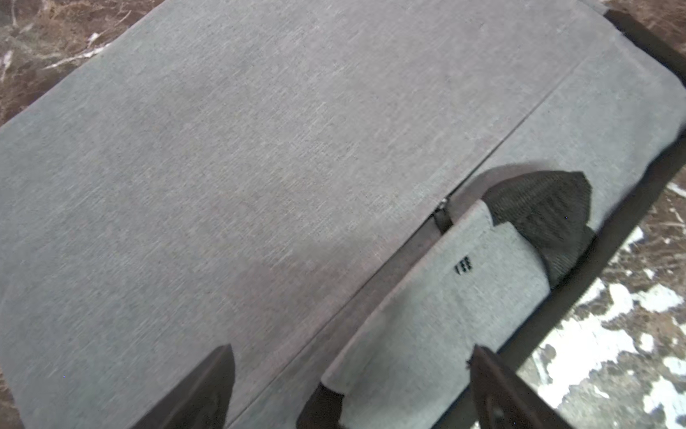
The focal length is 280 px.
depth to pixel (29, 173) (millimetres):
169
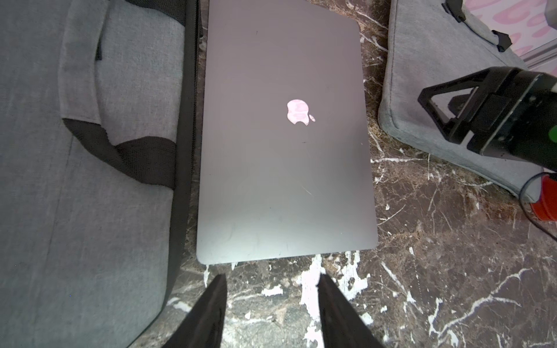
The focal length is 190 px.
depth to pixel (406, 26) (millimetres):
295
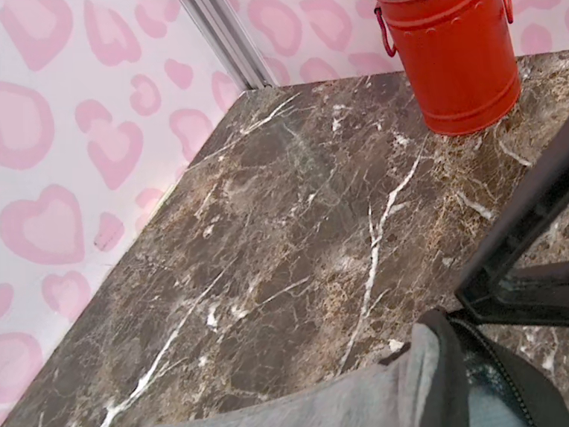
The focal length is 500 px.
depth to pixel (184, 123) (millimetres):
681
